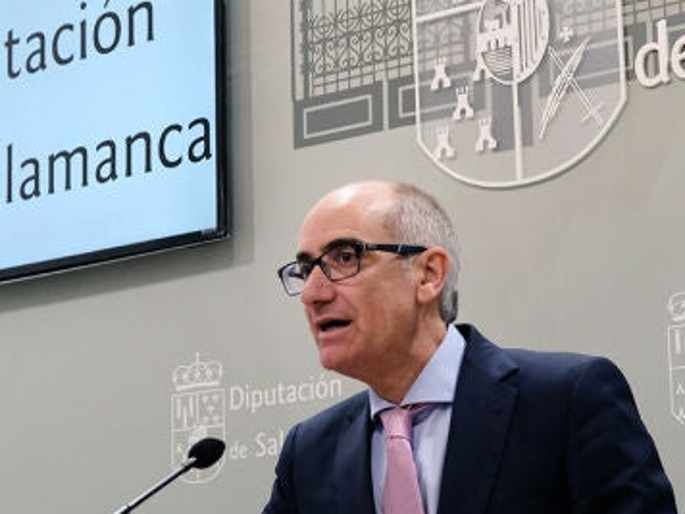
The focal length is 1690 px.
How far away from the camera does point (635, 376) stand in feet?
10.8

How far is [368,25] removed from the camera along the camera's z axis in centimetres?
381

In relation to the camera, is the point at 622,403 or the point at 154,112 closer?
the point at 622,403

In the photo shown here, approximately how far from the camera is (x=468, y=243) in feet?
11.8

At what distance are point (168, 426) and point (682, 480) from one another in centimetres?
133

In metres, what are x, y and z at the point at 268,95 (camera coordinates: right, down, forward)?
(-0.17, -0.38, 3.98)

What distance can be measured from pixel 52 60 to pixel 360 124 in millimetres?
990

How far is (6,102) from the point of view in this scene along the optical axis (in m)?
4.43

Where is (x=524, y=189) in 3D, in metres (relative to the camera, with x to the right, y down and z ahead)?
(0.38, -0.14, 3.52)

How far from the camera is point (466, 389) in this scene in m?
2.44

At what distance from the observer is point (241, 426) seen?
3892 millimetres

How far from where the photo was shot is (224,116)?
397cm

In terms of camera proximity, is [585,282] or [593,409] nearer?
[593,409]

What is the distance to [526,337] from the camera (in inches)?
137

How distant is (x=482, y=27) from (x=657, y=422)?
94 cm

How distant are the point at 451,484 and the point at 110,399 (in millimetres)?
1909

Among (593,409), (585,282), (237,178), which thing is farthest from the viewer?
(237,178)

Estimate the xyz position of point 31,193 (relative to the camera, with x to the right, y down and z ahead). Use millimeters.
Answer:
(-798, -163, 4312)

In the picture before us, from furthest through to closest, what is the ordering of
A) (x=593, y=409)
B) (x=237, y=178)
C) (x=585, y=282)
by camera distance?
(x=237, y=178), (x=585, y=282), (x=593, y=409)

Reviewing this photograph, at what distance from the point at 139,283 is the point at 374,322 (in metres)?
1.67

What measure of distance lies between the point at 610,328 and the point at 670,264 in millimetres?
174

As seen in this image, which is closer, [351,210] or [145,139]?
[351,210]

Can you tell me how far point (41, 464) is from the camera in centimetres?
424
